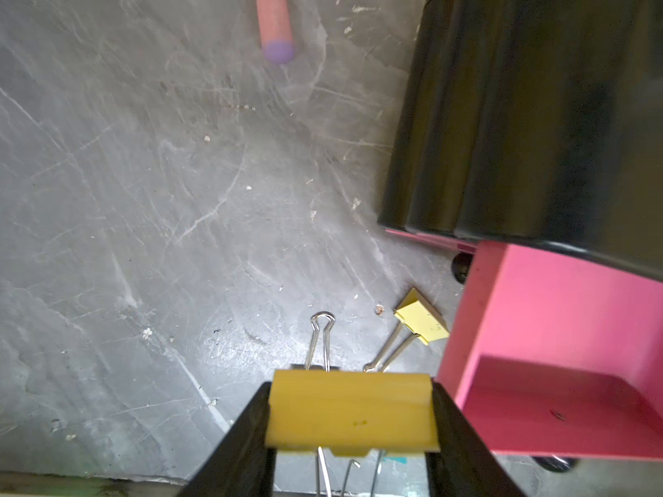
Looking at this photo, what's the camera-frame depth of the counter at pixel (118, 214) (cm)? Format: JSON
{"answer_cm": 23.5}
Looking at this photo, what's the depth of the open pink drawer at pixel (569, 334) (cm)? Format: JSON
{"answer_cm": 17.1}
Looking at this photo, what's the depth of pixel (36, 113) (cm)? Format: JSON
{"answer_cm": 21.9}
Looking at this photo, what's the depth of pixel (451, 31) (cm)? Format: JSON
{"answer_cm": 18.6}
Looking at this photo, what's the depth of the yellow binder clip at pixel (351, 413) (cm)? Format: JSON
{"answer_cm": 7.3}
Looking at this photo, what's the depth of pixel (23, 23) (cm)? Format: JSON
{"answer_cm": 21.2}
